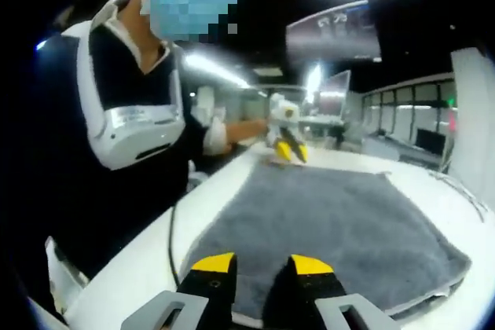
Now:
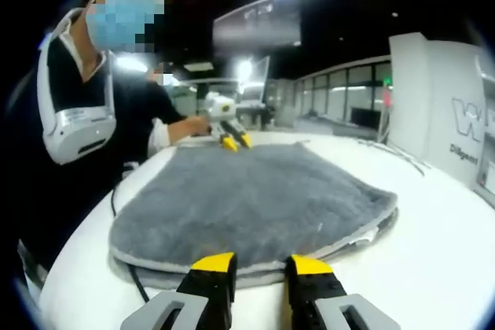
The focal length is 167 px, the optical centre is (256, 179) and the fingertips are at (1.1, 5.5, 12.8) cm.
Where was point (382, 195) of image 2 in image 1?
[458, 256]
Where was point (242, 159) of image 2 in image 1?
[330, 187]
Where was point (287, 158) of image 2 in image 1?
[372, 189]
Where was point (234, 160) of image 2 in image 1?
[321, 185]
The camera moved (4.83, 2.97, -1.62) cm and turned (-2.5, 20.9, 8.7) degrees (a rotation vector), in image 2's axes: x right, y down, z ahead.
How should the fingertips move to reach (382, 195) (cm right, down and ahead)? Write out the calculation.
In image 1: (458, 256)
Lens distortion: too large to triangulate
Depth ≈ 16.9 cm
Right of the camera ≈ 16.1 cm
Down from the camera ≈ 2.0 cm
From the fingertips = (right, down, depth) - fingertips = (16.1, 2.0, 16.9) - (1.1, 5.5, 12.8) = (15.0, -3.5, 4.1) cm
Between the fingers? no
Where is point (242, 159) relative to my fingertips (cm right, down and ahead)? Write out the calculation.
In image 1: (330, 187)
Lens distortion: too large to triangulate
Depth ≈ 33.0 cm
Right of the camera ≈ -2.9 cm
Down from the camera ≈ -4.1 cm
From the fingertips = (right, down, depth) - fingertips = (-2.9, -4.1, 33.0) - (1.1, 5.5, 12.8) = (-4.0, -9.6, 20.2) cm
Between the fingers? no
